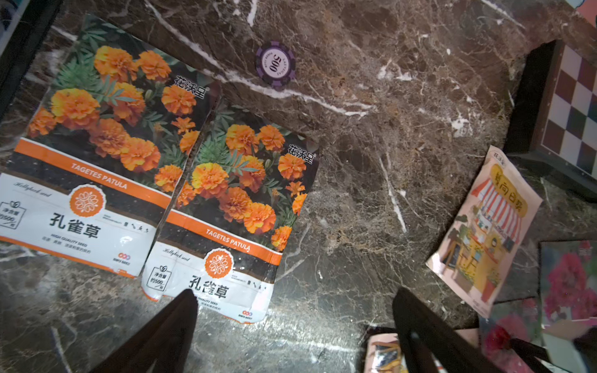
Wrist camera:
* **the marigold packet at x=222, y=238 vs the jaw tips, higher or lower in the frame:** higher
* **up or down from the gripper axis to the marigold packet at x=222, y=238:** down
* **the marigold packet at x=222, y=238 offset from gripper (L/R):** left 6.3 cm
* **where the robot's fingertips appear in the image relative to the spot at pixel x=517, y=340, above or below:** above
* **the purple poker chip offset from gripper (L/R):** left 1.8 cm
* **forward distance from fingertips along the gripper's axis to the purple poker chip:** 17.2 cm
